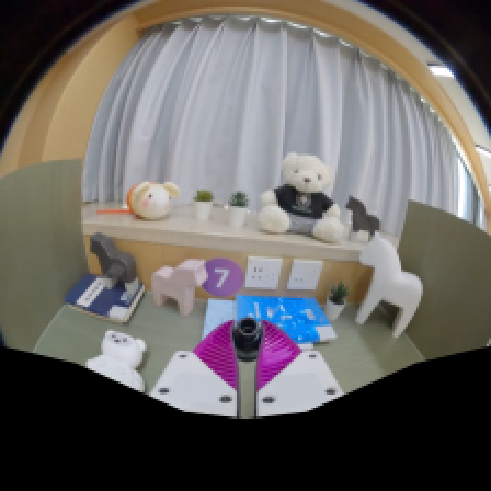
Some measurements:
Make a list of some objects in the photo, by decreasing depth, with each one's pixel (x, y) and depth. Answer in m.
small potted plant: [202, 198], 0.562 m
dark gray horse figurine: [367, 222], 0.532 m
small potted plant: [237, 204], 0.531 m
white plush toy: [301, 207], 0.524 m
white power socket: [305, 275], 0.506 m
white power socket: [261, 272], 0.495 m
small potted plant: [336, 301], 0.486 m
white plush toy: [147, 200], 0.468 m
blue book: [303, 321], 0.440 m
pink horse figurine: [178, 283], 0.412 m
dark gray horse figurine: [117, 266], 0.398 m
white horse figurine: [389, 283], 0.394 m
blue book: [90, 297], 0.371 m
white plush toy: [121, 354], 0.237 m

